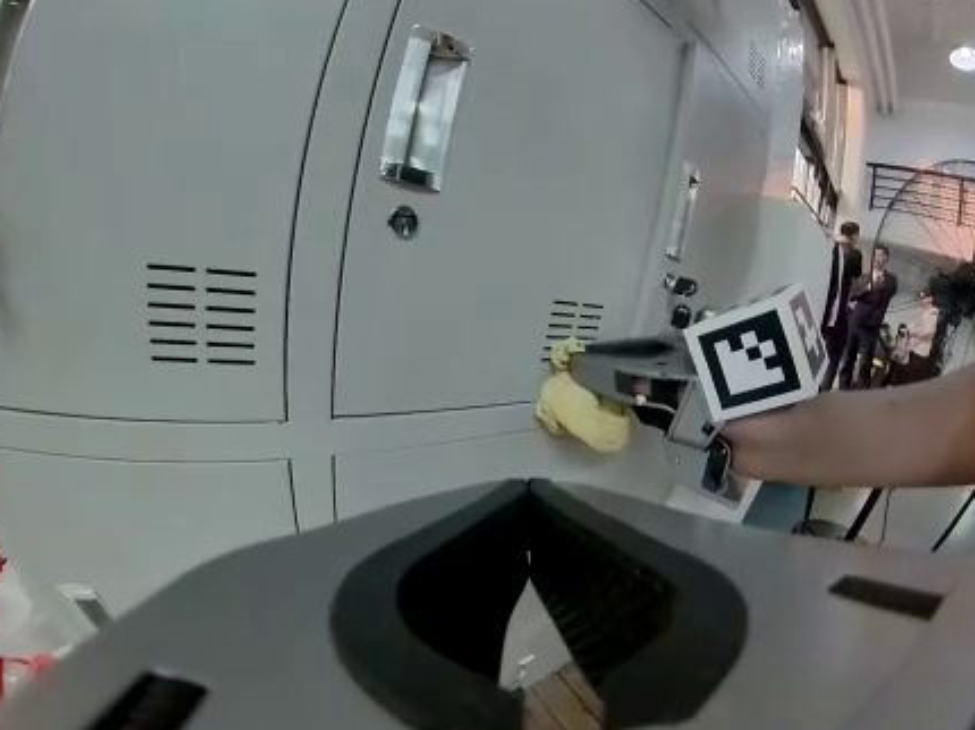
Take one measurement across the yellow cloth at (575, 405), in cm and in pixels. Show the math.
Actual size ≈ 8.7 cm
Edges: (553, 374), (609, 451)
Size in the image = √((609 − 553)² + (451 − 374)²) = 95 px
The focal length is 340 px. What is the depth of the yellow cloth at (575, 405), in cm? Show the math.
Distance = focal length × actual size / size in the image = 340 × 8.7 / 95 = 31.1 cm
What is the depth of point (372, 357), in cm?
22.8
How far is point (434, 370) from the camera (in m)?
0.257
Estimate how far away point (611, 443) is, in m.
0.291
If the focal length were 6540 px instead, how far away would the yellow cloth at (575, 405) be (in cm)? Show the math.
Distance = focal length × actual size / size in the image = 6540 × 8.7 / 95 = 598.9 cm
